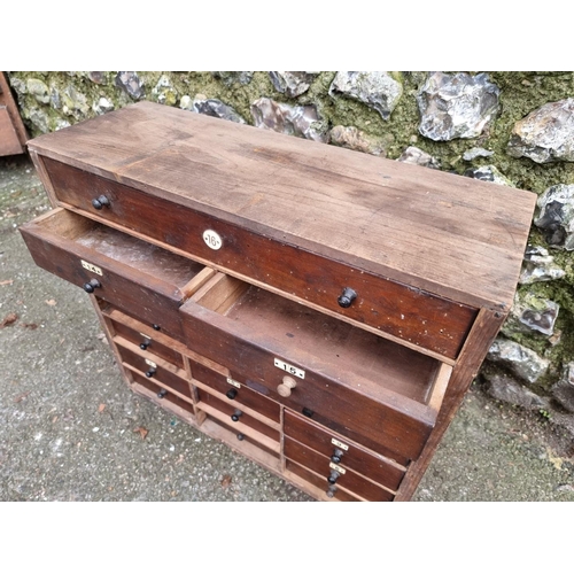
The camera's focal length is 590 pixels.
[request] Longest dimension, the drawer front located at (274, 264) vs the open drawer located at (318, 365): which is greater?
A: the open drawer
B: the drawer front
[reply] B
[request] How wide is the white flint stone located at (456, 106), for grasping purposes?
A: 52.4 centimeters
B: 24.2 centimeters
C: 11.2 centimeters
D: 113.4 centimeters
[reply] C
[request] What is the distance between the camera and the open drawer located at (318, 365)?
A: 31.1 centimeters
B: 60.3 centimeters
[reply] B
[request] I'd like the real length of the wooden collectors chest located at (282, 285), please.
A: 57.4 centimeters
B: 93.7 centimeters
C: 35.2 centimeters
[reply] A
